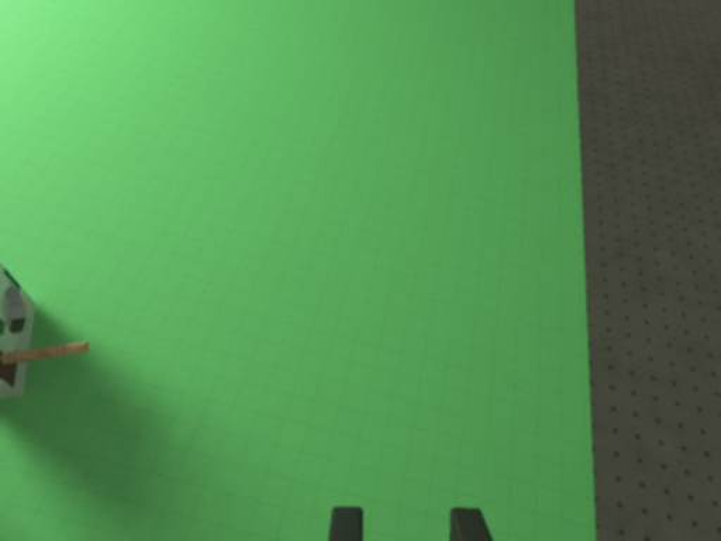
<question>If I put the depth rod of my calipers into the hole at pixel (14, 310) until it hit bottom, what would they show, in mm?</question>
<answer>~8 millimetres</answer>
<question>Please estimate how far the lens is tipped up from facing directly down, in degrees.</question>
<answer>~34°</answer>
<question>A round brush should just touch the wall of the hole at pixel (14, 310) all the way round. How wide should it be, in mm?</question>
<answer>~30 millimetres</answer>
